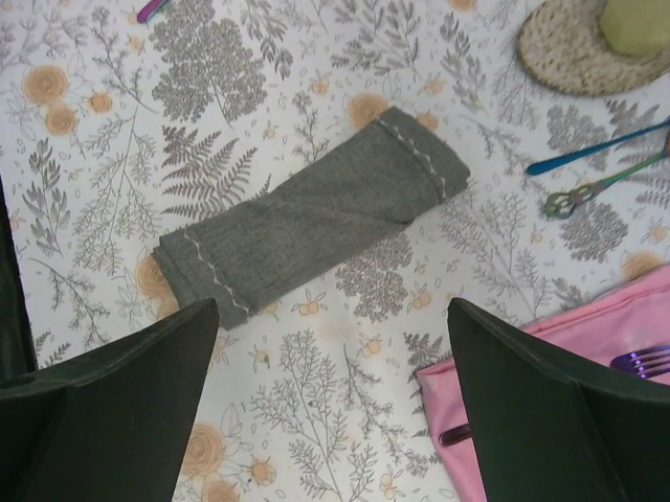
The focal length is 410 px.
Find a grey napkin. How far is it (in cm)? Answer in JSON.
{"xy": [252, 253], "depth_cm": 32.6}
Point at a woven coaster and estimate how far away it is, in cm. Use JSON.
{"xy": [563, 49], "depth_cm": 39.4}
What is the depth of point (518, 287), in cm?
35.8
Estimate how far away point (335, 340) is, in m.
0.346
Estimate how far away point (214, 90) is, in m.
0.384
